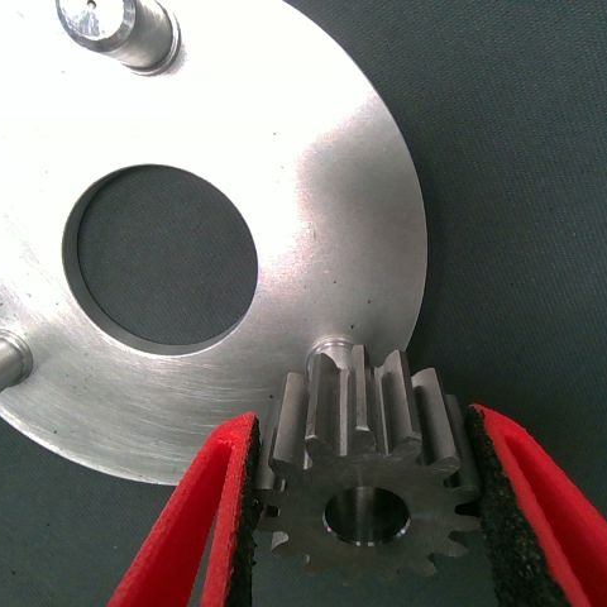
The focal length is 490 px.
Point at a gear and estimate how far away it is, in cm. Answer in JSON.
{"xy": [367, 468], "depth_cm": 8.0}
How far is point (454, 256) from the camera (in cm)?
13.1
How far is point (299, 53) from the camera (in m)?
0.11
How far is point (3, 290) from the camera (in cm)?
13.0
